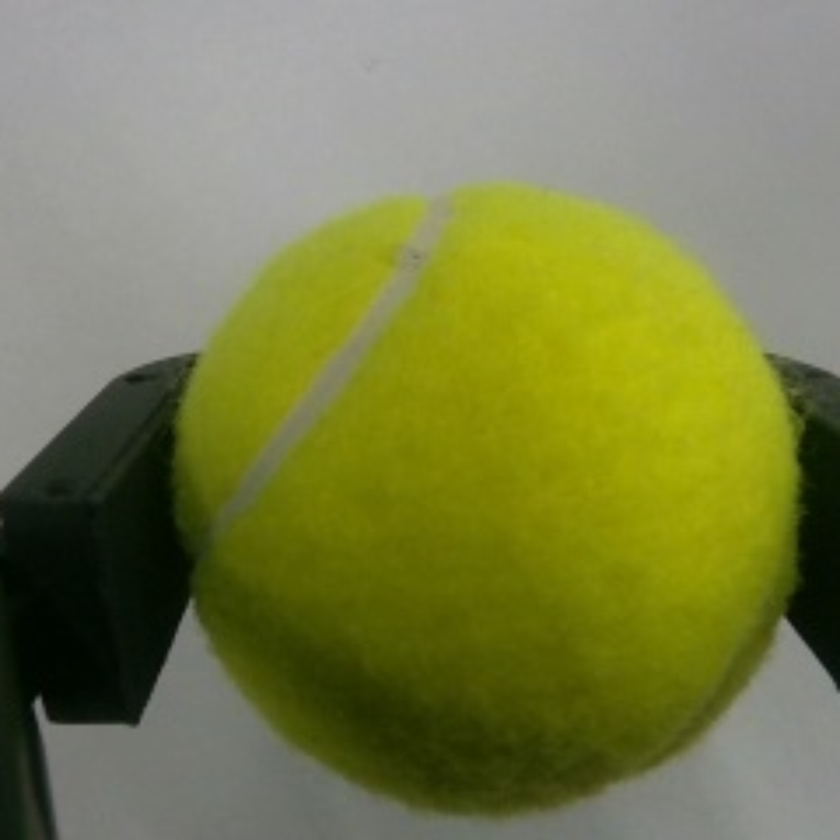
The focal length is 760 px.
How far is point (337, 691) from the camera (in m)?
0.071
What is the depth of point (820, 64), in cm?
18.1
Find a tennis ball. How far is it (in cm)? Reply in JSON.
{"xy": [488, 474], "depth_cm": 6.7}
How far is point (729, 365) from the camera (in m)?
0.076
